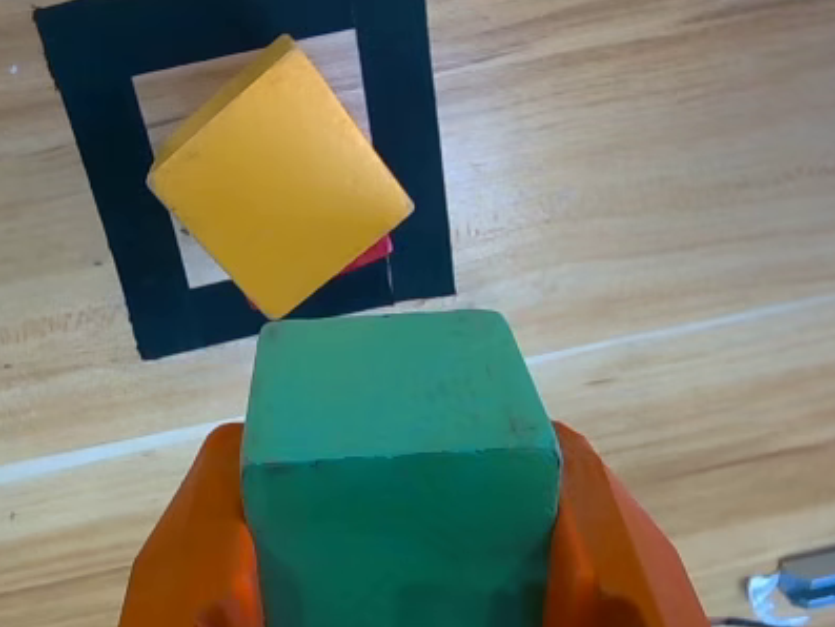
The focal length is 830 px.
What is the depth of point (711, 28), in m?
0.235
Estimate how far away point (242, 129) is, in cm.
15.6
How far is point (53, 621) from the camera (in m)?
0.308
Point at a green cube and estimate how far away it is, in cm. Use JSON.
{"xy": [394, 472], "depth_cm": 11.2}
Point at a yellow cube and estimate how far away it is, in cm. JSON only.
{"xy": [280, 177], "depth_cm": 16.1}
